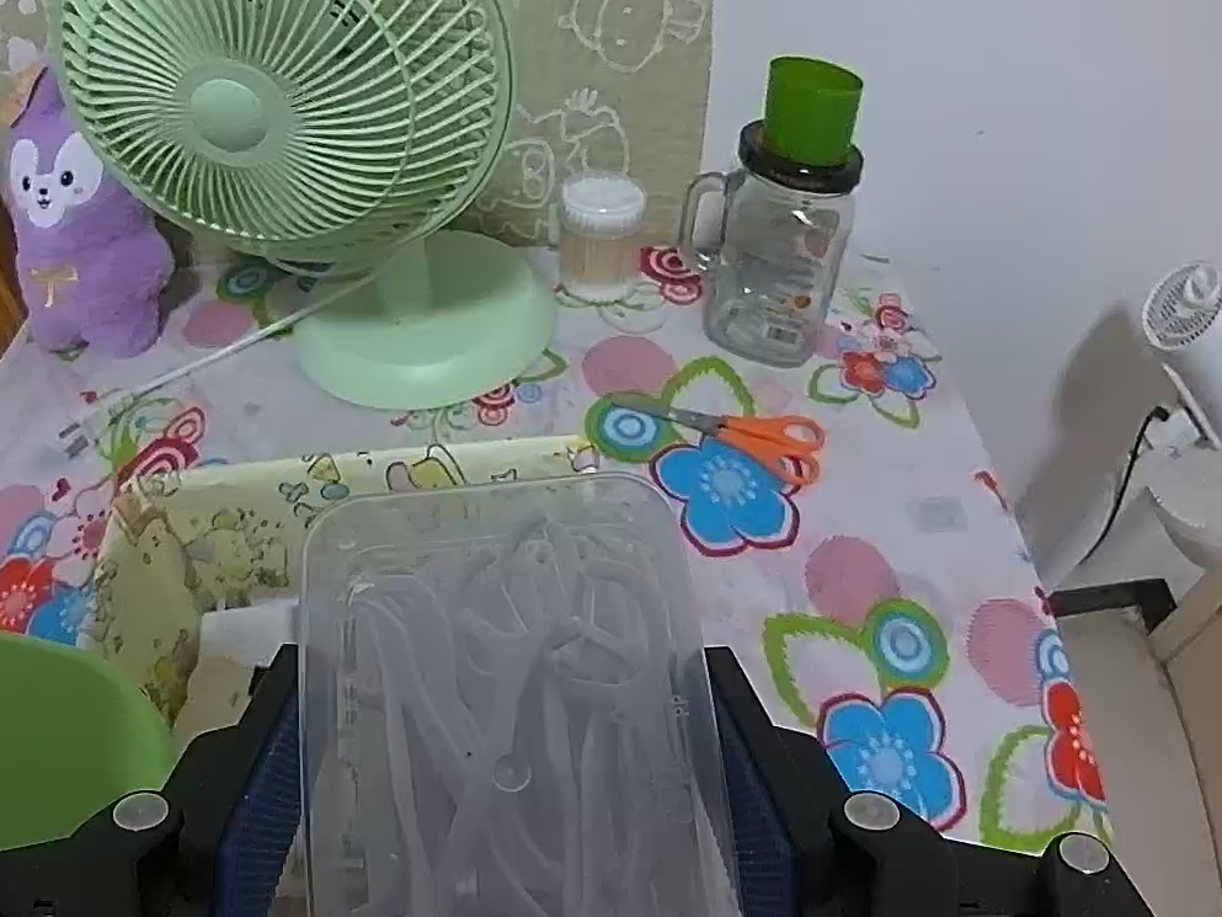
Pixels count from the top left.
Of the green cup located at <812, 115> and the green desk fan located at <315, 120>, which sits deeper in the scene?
the green cup

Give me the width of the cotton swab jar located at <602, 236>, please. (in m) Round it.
approximately 0.05 metres

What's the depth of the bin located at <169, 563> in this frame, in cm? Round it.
approximately 31 centimetres

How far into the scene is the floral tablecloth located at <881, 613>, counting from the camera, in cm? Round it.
approximately 34 centimetres

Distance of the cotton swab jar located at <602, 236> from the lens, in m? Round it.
approximately 0.46 metres

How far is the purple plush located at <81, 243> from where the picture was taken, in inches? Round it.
approximately 17 inches

